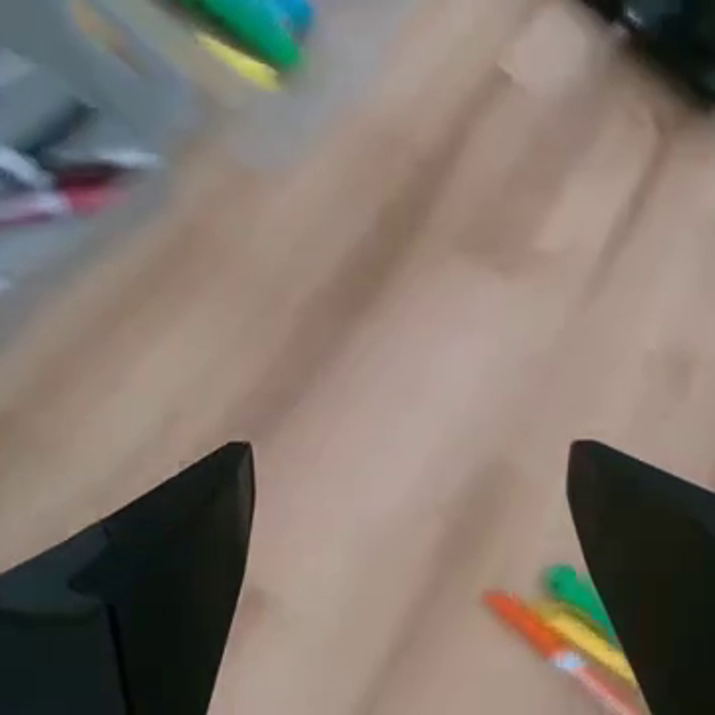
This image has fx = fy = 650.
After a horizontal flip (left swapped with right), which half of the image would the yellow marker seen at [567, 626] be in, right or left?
left
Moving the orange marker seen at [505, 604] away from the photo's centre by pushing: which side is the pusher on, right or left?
left
